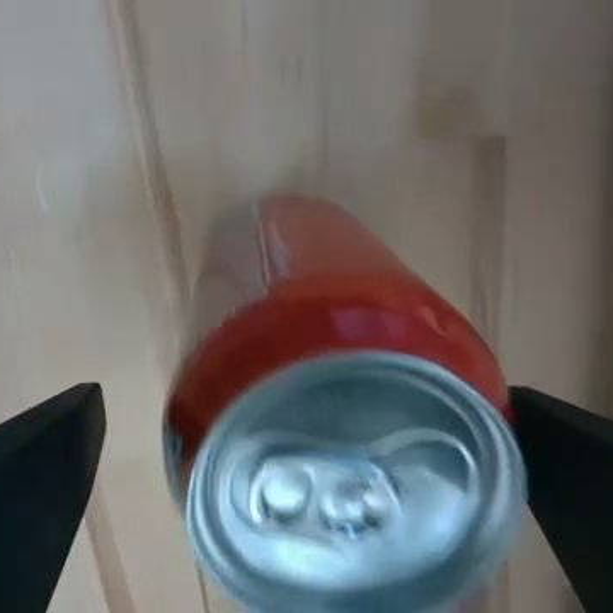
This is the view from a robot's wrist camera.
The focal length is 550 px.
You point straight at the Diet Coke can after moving 5 mm right and 0 mm down.
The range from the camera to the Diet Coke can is 91 mm.
